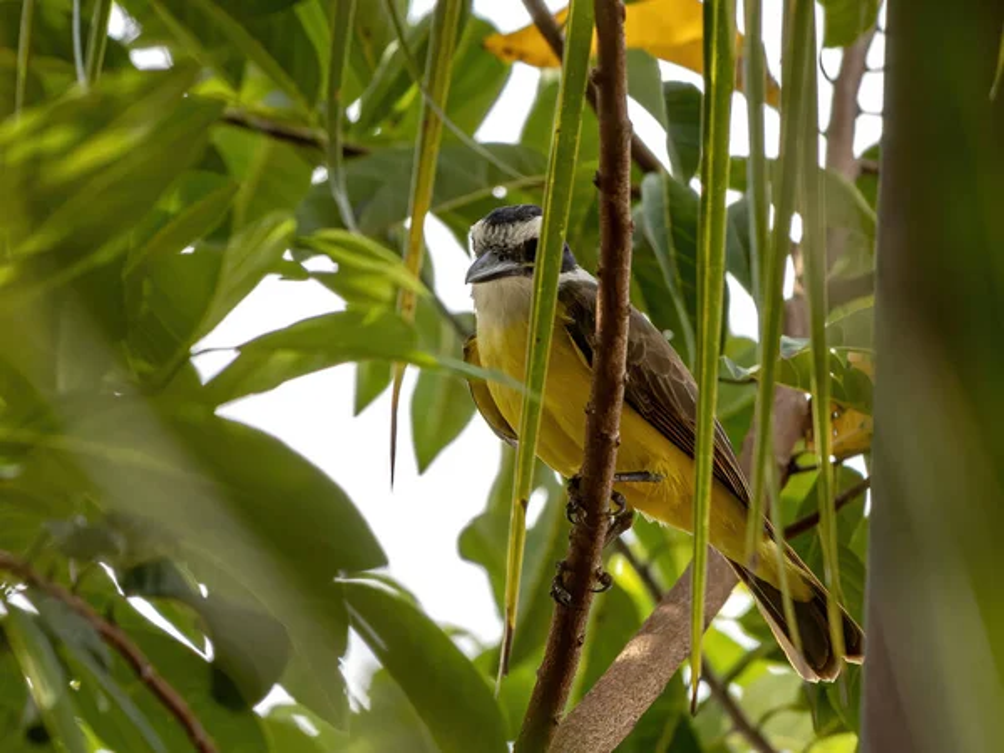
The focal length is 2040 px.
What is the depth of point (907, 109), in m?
0.547
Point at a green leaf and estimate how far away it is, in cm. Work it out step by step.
Pixel: (235, 521)
Edge pixels: (91, 400), (345, 628)
Apparent span = √((345 - 91)² + (628 - 400)²) = 341 px
Real span ≈ 11.0 cm
Distance from the camera = focal length × real span / apparent span = 2040 × 11.0 / 341 = 65.8 cm
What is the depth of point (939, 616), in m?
0.539
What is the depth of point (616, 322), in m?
0.741
